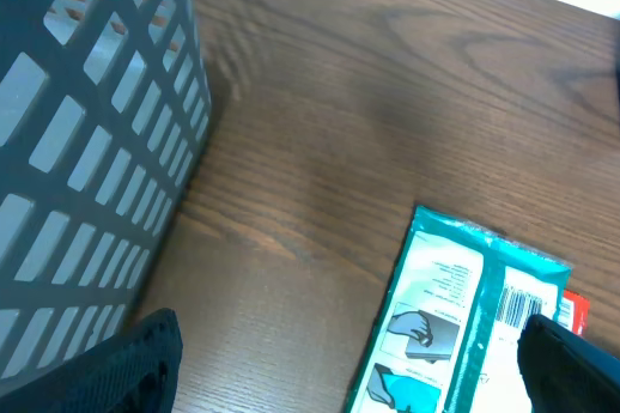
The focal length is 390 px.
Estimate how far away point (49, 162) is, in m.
0.130
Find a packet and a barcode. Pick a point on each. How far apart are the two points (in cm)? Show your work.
Packet: at (474, 281), depth: about 30.7 cm
Barcode: at (522, 304), depth: about 30.7 cm
Gap in the image plane: about 4.2 cm
Depth gap = 30.7 - 30.7 = 0.0 cm
Distance = sqrt(gap in the image plane^2 + depth gap^2) = sqrt(4.2^2 + 0.0^2) = 4.2 cm
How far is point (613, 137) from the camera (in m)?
0.383
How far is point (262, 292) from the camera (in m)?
0.301
